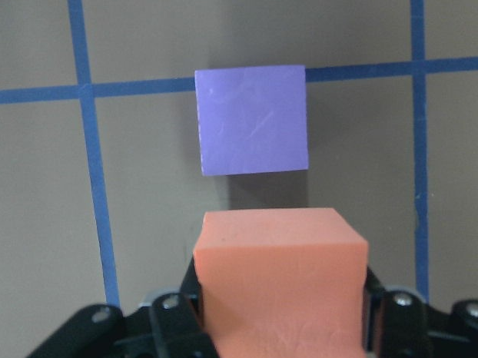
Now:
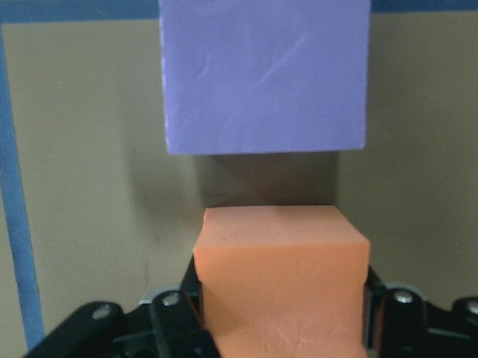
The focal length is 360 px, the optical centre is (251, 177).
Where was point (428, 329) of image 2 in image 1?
on the gripper
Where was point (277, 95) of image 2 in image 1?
[260, 142]
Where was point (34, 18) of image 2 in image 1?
[114, 95]
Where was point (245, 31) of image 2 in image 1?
[241, 110]
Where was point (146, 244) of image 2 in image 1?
[184, 233]
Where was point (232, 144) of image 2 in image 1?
[237, 169]
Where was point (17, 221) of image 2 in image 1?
[102, 221]
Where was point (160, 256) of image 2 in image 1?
[194, 241]
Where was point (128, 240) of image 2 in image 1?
[173, 231]
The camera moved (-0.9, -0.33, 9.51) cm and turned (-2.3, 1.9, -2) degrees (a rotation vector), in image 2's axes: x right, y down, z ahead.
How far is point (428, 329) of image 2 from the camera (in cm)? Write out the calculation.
In image 1: it moves with the camera, so can't triangulate
Estimated depth ≈ 9.8 cm
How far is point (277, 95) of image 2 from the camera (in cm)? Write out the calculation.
In image 1: (260, 142)
Lens distortion: small
With the camera's turn undone = (260, 142) rotated by (2.3, -1.9, 2) degrees = (250, 127)
Shift in y = 127 - 95 = 32 px
Pixels from centre = 127 - 177 = -50 px
Depth = (focal length · move down - pixels from centre · move ahead) / shift = (360 · (-0.33) - (-50) · 9.51) / 32 = (-118.8 - (-475.5)) / 32 = 356.7 / 32 = 11.1 cm
